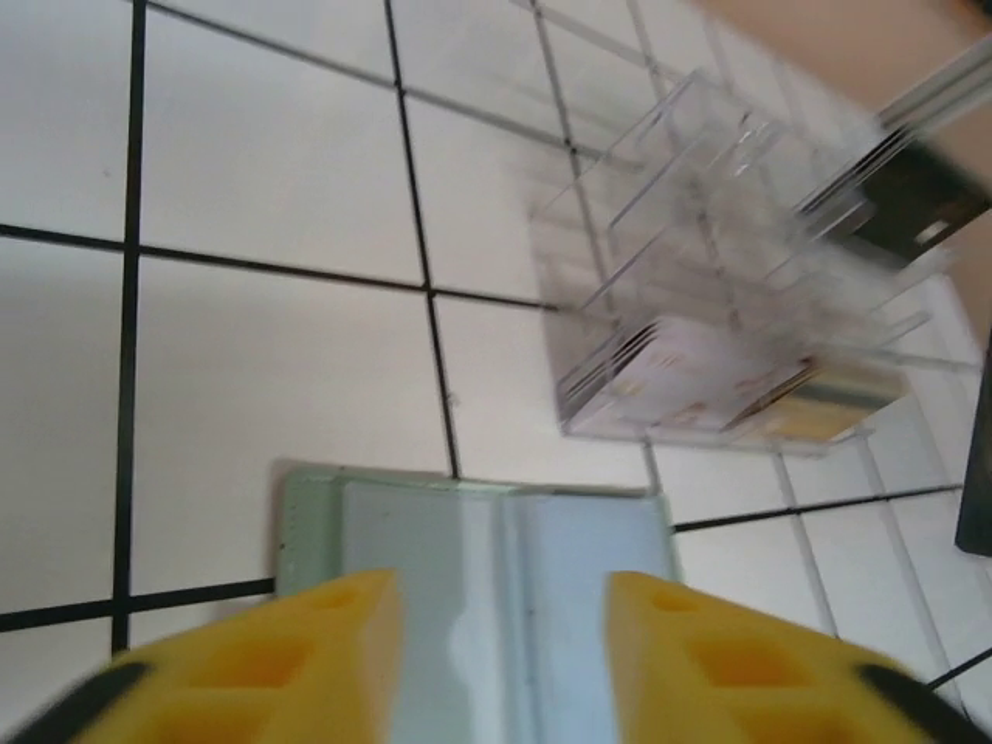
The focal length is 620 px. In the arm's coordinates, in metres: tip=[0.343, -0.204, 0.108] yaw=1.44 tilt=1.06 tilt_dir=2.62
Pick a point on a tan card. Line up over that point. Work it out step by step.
Tan card: at (830, 406)
Spot straight below the gripper: (297, 639)
Error right in the image ≈ 0.234 m
Error up in the image ≈ 0.113 m
Image right, in the arm's axes = (cos(yaw), sin(yaw)) = (cos(1.44), sin(1.44)) = (0.130, 0.991)
Image up, in the arm's axes = (-sin(yaw), cos(yaw)) = (-0.991, 0.130)
Move = error right · image right + error up · image up = 0.234 · (0.130, 0.991) + 0.113 · (-0.991, 0.130) = (-0.082, 0.247) m
Goal = tip + move = (0.343, -0.204) + (-0.082, 0.247) = (0.261, 0.043) m
Distance to move = √((-0.082)² + 0.247²) = 0.260 m
Lined up already (within 0.02 m)? 0.260 ≥ 0.02, so no
